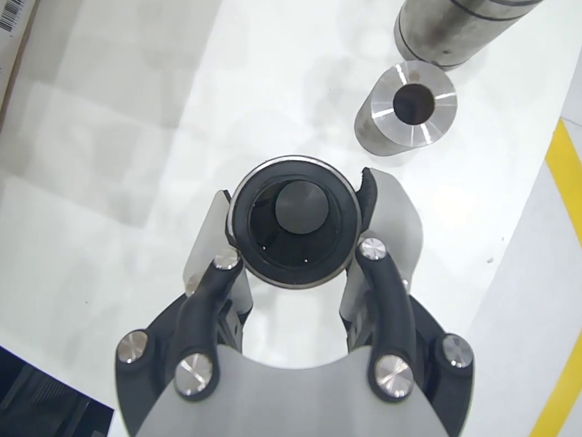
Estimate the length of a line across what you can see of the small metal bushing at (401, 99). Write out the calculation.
Actual size: about 3.7 cm
Opposite edges: (393, 66), (414, 147)
Apparent size = sqrt((414 - 393)^2 + (147 - 66)^2) = 84 px
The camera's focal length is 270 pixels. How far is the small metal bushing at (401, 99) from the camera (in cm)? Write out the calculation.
Depth = focal length * actual size / apparent size = 270 * 3.7 / 84 = 11.9 cm
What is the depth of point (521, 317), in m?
0.752
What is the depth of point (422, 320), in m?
0.079
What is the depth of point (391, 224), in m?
0.094
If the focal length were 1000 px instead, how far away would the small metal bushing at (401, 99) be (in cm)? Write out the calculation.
Depth = focal length * actual size / apparent size = 1000 * 3.7 / 84 = 44.0 cm
